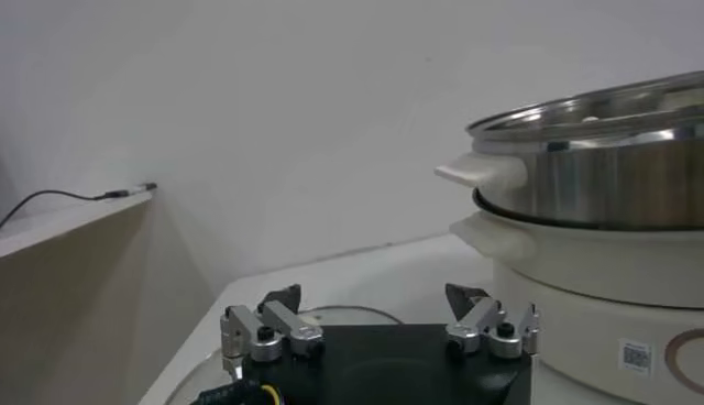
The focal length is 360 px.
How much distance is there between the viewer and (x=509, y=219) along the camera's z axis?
28.4 centimetres

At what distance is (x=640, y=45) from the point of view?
0.62 meters

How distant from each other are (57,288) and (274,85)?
0.60 meters

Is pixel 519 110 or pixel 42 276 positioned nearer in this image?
pixel 519 110

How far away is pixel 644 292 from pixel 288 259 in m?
0.58

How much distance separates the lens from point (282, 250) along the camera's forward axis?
0.71 metres

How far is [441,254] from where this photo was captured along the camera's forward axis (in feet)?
2.01

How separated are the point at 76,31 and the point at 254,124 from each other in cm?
32.9

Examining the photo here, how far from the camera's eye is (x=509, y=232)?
0.933 ft

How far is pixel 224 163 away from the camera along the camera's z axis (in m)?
0.67

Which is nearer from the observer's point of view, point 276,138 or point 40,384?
point 276,138

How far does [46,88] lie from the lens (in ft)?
2.06

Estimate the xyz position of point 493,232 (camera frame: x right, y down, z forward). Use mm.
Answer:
(114, 22, 297)

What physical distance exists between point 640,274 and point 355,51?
1.747 feet

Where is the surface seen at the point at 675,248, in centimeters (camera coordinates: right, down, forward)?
(19.2, 2.5, 21.4)

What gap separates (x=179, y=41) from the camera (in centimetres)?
61.3

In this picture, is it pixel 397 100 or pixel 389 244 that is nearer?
pixel 397 100
